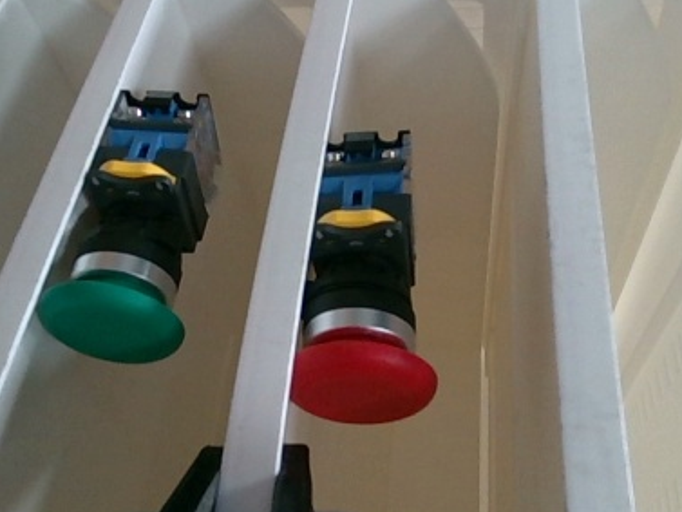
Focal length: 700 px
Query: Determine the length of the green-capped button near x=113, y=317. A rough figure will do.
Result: 4 centimetres.
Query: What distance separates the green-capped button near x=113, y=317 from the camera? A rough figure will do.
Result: 18 centimetres.
